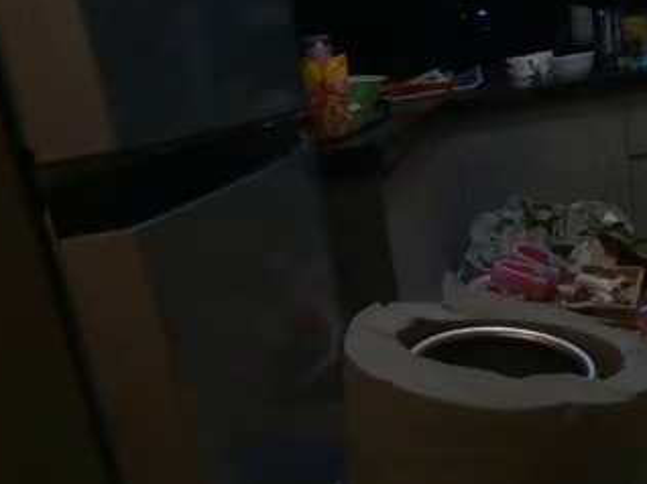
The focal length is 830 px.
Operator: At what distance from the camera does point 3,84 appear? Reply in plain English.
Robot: From where the picture was taken, point 3,84 is about 526 millimetres away.
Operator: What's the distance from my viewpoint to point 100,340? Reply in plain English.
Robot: Looking through the camera, point 100,340 is about 552 millimetres away.
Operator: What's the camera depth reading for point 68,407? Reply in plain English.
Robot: The distance between the lens and point 68,407 is 569 millimetres.
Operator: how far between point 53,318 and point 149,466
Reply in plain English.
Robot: Straight-line distance, point 53,318 to point 149,466: 118 millimetres.
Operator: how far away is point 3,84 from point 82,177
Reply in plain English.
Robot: Going straight from point 82,177 to point 3,84 covers 70 millimetres.
